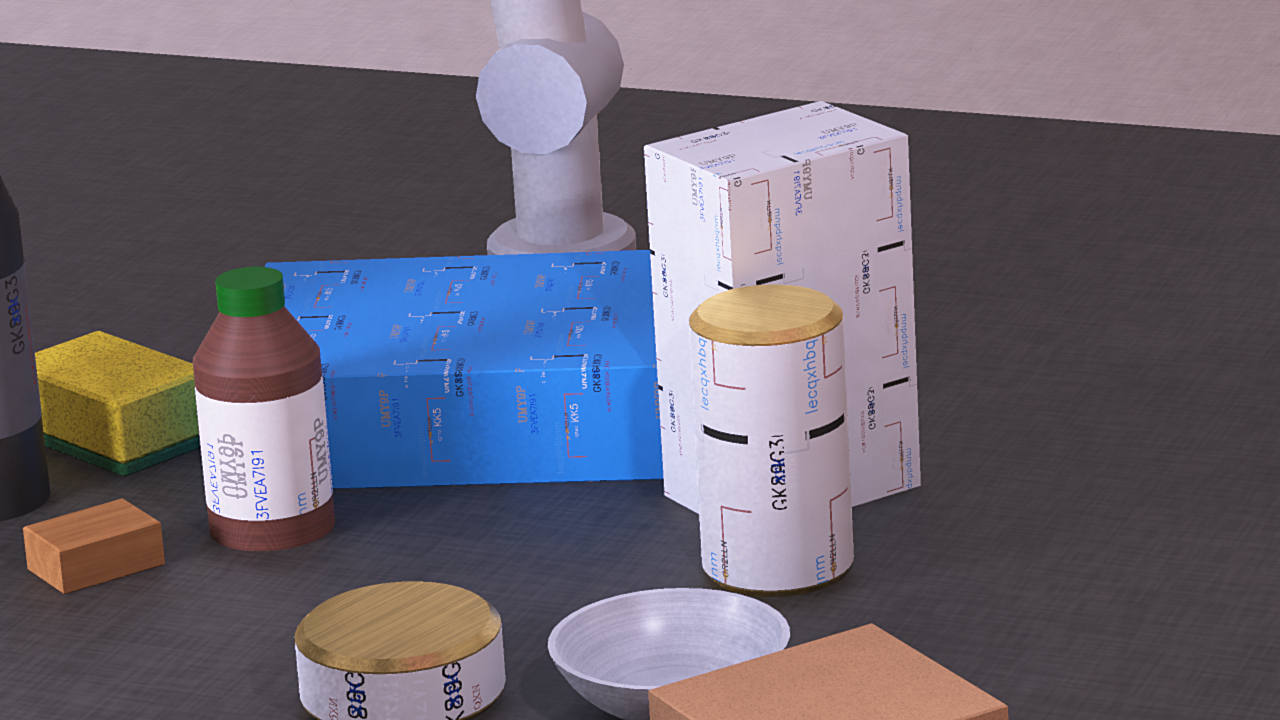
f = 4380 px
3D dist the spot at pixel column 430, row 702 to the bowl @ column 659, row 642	0.11 meters
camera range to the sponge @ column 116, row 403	2.05 meters
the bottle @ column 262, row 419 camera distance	1.94 meters
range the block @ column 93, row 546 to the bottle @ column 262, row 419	0.09 meters
